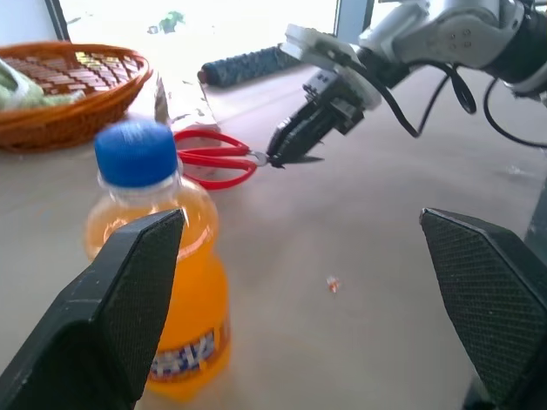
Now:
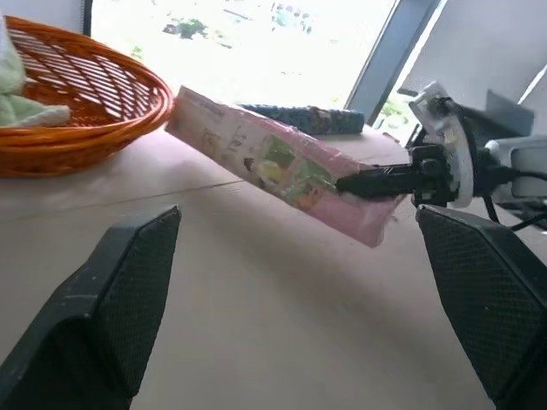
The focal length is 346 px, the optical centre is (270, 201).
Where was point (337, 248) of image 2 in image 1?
hidden
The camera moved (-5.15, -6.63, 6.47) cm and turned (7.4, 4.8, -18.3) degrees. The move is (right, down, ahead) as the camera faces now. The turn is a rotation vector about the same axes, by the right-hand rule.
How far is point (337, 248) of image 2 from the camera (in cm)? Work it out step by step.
Match in image 1: hidden, so can't triangulate
Depth ≈ 37.8 cm
